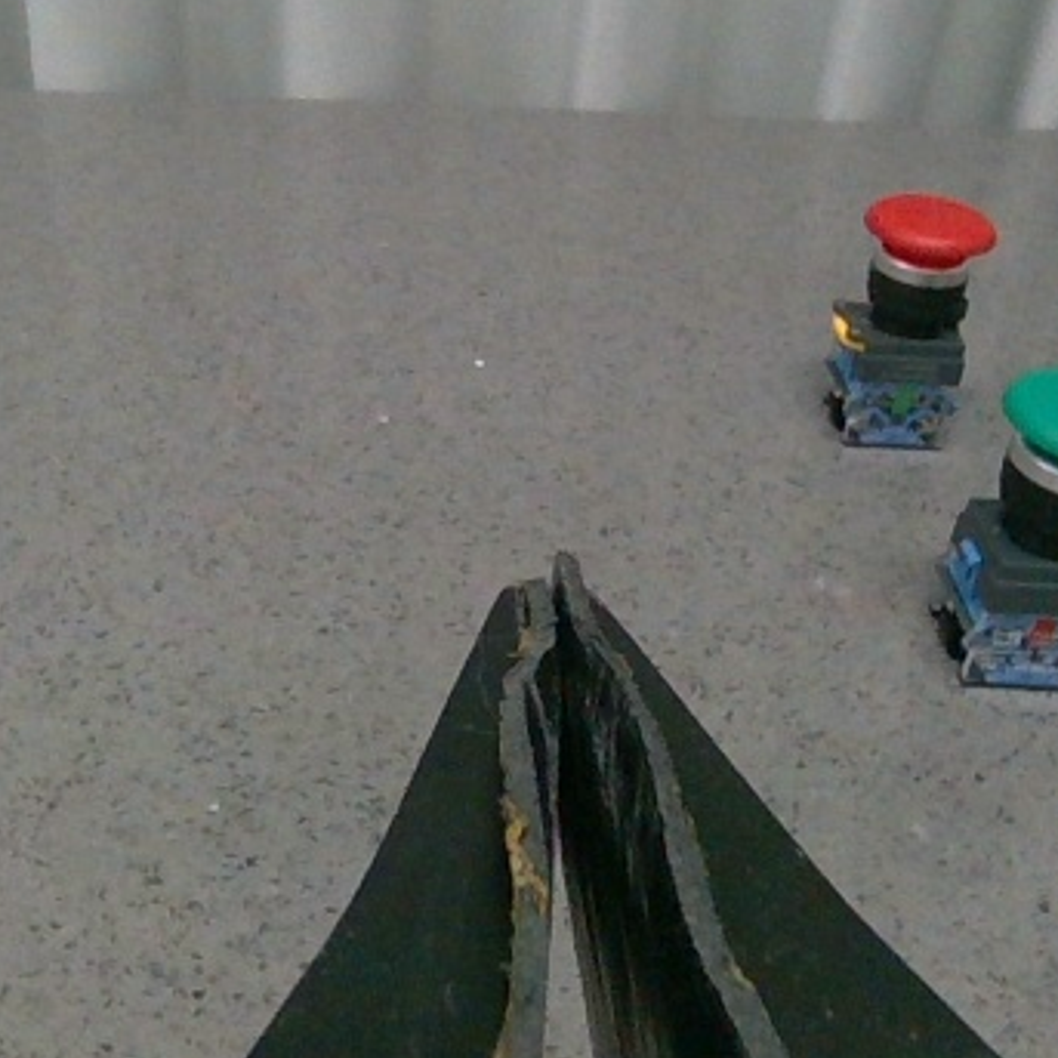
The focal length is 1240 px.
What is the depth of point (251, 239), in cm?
53.2
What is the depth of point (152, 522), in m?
0.356
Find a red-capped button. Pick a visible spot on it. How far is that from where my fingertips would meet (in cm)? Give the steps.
Where the fingertips would meet: pixel (520, 610), depth ~ 10.2 cm
Red-capped button: pixel (929, 232), depth ~ 36.7 cm
Forward = object depth - fingertip depth = 36.7 - 10.2 = 26.5 cm
Right of the fingertips ~ 14.6 cm
Down from the fingertips ~ -5.7 cm
Straight-line distance = sqrt(forward**2 + right**2 + down**2) = sqrt(26.5**2 + 14.6**2 + (-5.7)**2) = 30.8 cm
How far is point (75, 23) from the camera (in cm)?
68.1
